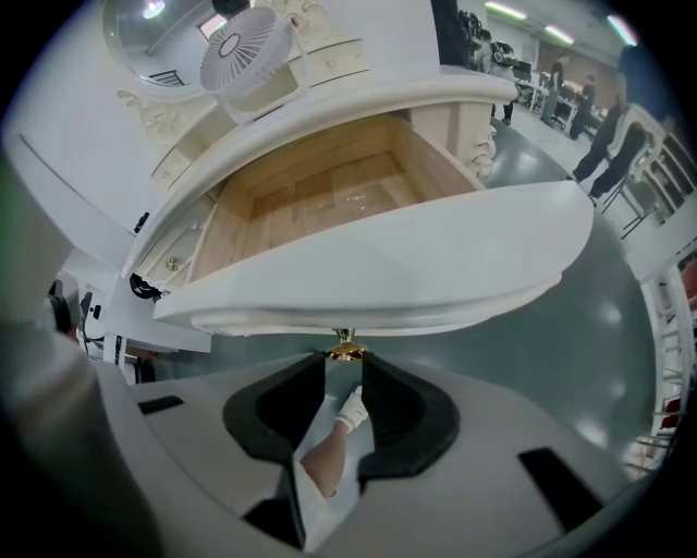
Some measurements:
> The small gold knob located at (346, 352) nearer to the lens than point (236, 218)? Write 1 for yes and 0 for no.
1
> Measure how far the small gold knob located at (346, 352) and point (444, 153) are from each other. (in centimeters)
approx 18.8 centimeters
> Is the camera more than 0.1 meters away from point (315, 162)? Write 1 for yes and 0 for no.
1
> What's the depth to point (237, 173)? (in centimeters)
Somewhere near 22.9 centimeters.
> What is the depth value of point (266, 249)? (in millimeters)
The camera is 244 millimeters from point (266, 249).
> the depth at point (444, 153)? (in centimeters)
Point (444, 153) sits about 11.3 centimeters away.
